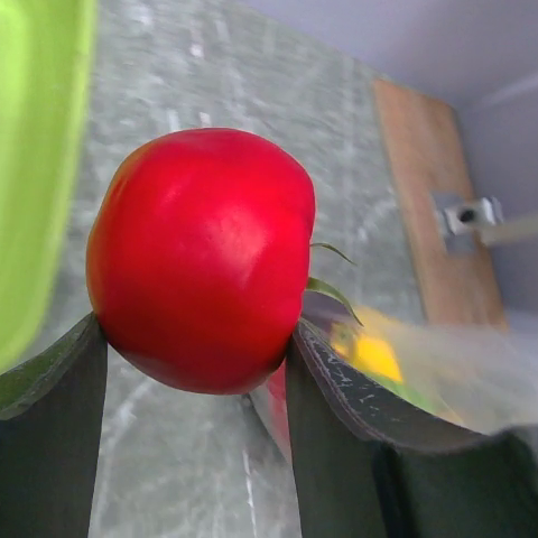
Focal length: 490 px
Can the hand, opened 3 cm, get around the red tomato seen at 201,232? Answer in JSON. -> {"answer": false}
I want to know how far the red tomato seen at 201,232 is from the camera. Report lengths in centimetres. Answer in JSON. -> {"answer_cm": 11.7}
